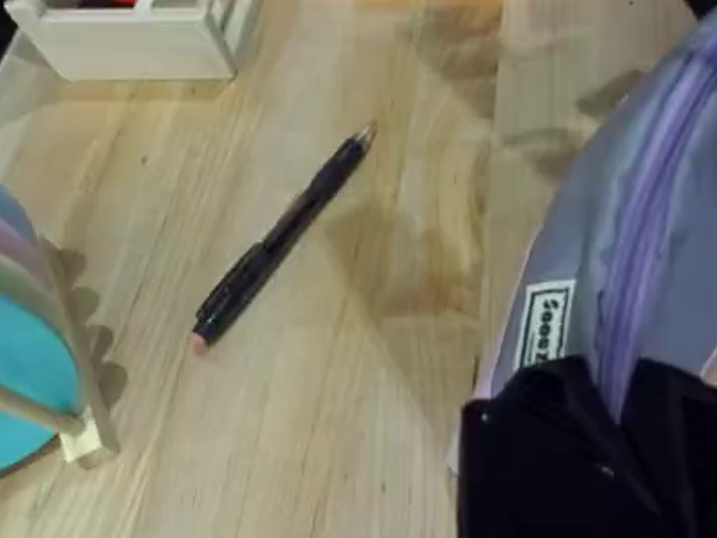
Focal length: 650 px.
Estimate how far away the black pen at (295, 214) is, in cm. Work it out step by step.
Actual size ≈ 14.6 cm
Edges: (192, 345), (367, 126)
Apparent size = sqrt((367 - 192)^2 + (345 - 126)^2) = 280 px
Depth = focal length * actual size / apparent size = 650 * 14.6 / 280 = 33.9 cm
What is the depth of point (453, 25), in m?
0.380
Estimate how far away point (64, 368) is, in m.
0.254
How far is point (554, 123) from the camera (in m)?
0.340
